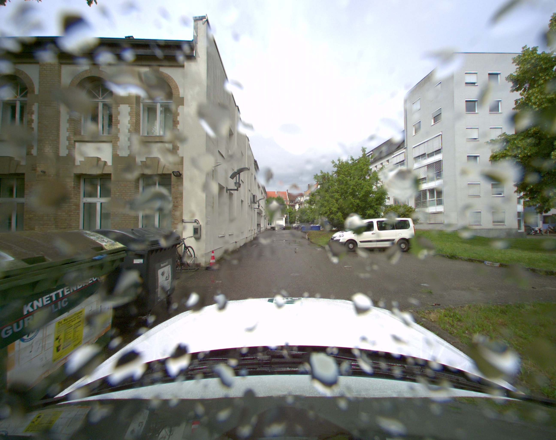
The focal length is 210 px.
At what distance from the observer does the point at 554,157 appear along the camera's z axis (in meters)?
8.76

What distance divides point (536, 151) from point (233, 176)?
48.9 ft

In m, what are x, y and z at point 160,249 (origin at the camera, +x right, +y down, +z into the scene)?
(-1.86, 0.47, 3.20)

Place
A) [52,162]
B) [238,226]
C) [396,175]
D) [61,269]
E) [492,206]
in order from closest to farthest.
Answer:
[61,269], [52,162], [238,226], [492,206], [396,175]

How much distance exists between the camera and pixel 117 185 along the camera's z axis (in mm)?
7361

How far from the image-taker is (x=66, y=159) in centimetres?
733

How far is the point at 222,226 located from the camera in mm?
10048

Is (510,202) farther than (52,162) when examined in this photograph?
Yes

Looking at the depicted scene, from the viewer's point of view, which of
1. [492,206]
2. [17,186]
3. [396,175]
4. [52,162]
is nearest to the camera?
[52,162]

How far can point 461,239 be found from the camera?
17.2 meters

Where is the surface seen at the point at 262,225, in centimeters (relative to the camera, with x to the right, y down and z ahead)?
(-370, 129, 3993)

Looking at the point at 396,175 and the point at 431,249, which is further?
the point at 396,175

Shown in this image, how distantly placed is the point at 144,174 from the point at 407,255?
38.3 feet

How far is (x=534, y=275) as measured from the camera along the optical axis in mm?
5684

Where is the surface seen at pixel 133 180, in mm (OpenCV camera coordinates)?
(-5277, -1335, 7381)

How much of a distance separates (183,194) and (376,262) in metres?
7.51

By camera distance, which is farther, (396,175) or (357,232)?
(396,175)

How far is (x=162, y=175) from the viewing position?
7.63m

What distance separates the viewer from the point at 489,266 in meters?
7.09

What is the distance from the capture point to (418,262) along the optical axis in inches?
310

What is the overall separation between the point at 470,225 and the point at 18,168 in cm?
3355

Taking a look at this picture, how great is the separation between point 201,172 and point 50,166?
522cm

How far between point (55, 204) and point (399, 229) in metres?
15.4
